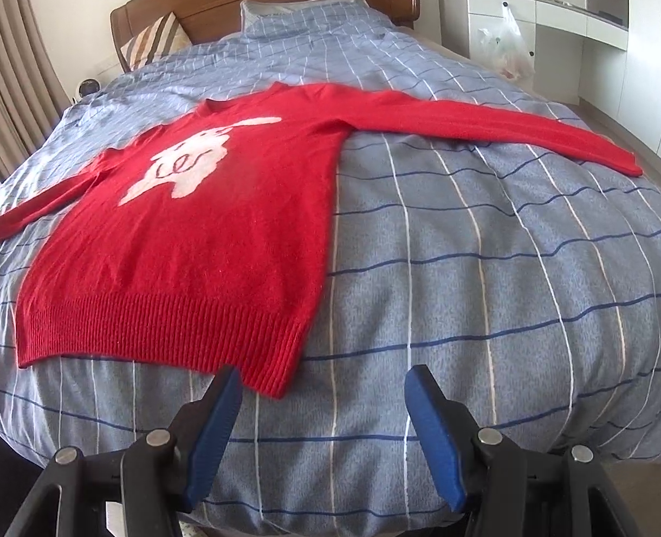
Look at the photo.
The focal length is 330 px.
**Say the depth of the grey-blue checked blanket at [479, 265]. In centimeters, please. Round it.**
Measured from the camera, the grey-blue checked blanket at [479, 265] is 19cm away.

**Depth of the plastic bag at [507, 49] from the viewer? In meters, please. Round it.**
The distance between the lens and the plastic bag at [507, 49] is 1.24m.

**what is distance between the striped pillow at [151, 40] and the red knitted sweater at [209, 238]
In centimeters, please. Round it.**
The straight-line distance between the striped pillow at [151, 40] and the red knitted sweater at [209, 238] is 197cm.

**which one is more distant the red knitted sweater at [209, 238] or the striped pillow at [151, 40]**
Of the red knitted sweater at [209, 238] and the striped pillow at [151, 40], the one sitting further away is the striped pillow.

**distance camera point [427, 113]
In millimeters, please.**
The camera sees point [427, 113] at a depth of 346mm.

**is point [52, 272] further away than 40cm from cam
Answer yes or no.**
no

